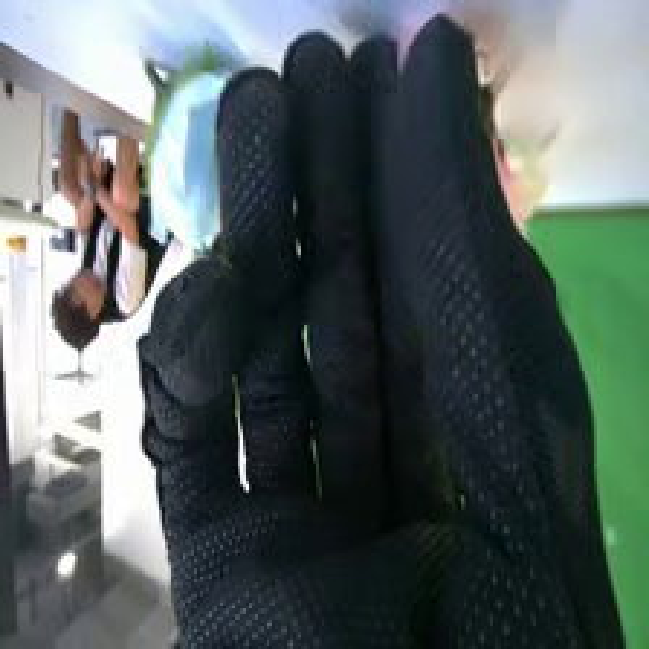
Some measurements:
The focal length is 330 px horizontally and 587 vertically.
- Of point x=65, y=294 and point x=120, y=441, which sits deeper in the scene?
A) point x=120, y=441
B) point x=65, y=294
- A
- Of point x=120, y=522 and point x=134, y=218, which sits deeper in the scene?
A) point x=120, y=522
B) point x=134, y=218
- A
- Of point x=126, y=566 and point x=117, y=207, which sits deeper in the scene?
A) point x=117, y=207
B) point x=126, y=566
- B
